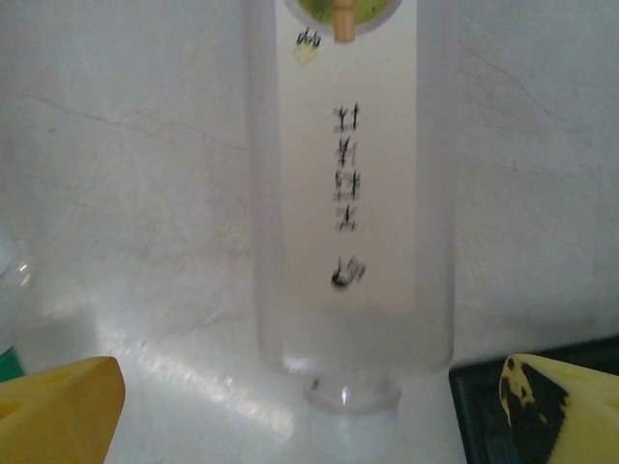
Please tell me how far I should go up or down in the tool frame to center on the white label at (348, 193).
Answer: 4.0 cm up
how far do I still have to push forward to be even with the white label at (348, 193)
Answer: roughly 2.1 cm
How far left/right must the TCP travel to sit in line with the white label at (348, 193)?
Answer: 0.9 cm to the right
